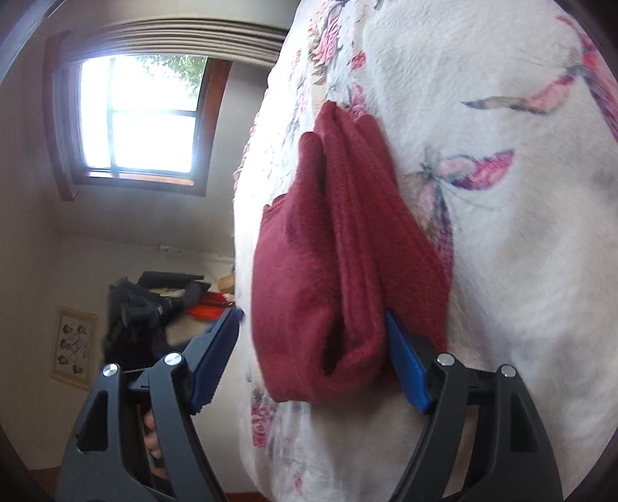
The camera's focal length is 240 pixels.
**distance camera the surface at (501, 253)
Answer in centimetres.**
about 6.9 centimetres

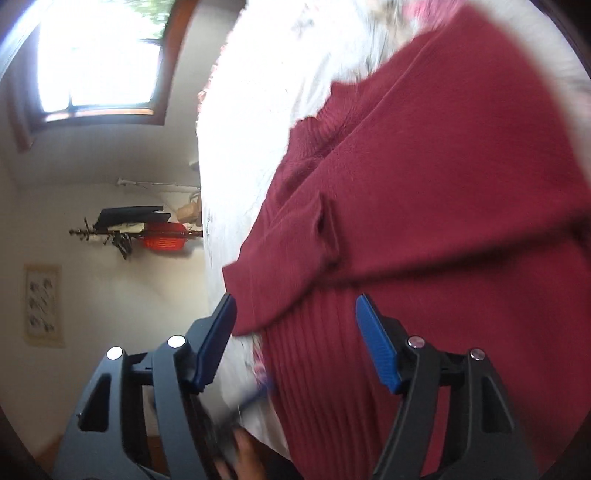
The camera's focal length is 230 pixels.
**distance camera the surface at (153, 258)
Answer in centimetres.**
about 203.9 centimetres

